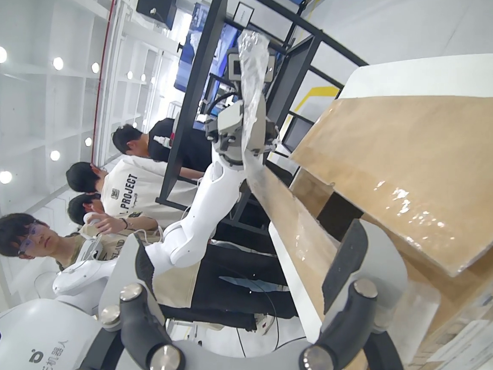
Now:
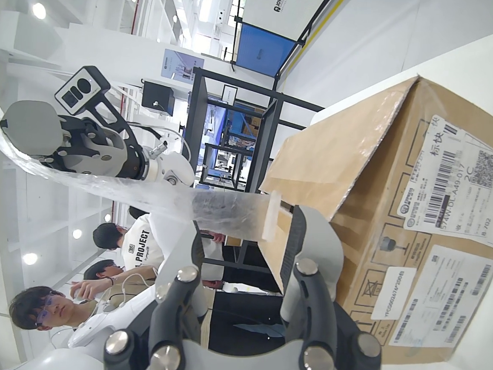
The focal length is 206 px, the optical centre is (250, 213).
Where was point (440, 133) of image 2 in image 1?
out of view
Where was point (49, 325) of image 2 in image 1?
[32, 254]
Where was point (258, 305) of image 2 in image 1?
[245, 261]
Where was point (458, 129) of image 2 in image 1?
out of view
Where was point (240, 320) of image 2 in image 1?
[226, 271]
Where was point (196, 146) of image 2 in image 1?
[203, 77]
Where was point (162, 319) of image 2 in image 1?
on the gripper
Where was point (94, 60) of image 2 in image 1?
out of view
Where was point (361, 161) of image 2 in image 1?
out of view
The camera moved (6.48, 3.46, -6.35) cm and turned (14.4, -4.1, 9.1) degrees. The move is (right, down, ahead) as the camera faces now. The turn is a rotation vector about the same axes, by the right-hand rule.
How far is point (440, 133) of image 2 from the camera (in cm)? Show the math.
Same point in image 1: out of view, so can't triangulate
Depth: about 14.3 cm
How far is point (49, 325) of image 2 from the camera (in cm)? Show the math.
Same point in image 1: (32, 254)
Lens distortion: too large to triangulate
Depth: about 83.1 cm
